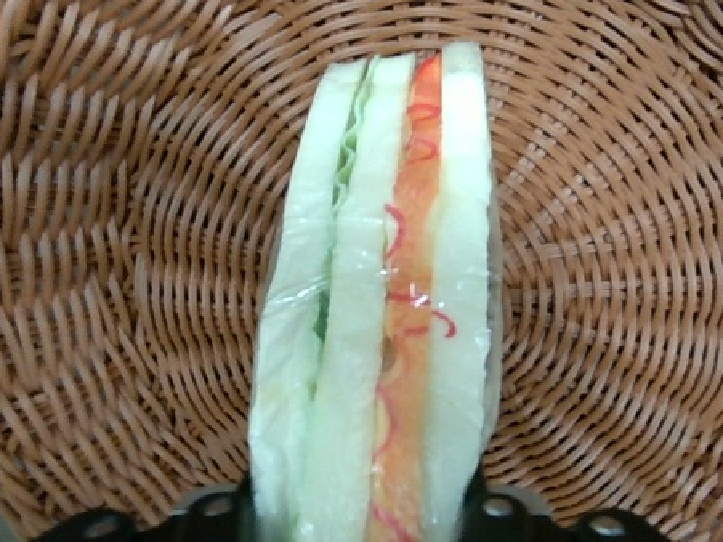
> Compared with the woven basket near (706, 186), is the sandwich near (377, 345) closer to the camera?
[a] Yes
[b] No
[a]
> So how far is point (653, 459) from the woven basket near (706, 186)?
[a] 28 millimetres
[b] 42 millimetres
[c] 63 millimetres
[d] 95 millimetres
[d]
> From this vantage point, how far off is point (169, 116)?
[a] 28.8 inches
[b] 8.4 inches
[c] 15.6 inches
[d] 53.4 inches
[b]
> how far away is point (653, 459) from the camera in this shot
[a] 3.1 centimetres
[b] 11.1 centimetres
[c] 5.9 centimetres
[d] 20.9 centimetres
[d]
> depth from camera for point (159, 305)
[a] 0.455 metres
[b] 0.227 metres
[b]
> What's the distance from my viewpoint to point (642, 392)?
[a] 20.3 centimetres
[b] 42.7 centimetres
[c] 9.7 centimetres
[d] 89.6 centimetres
[a]
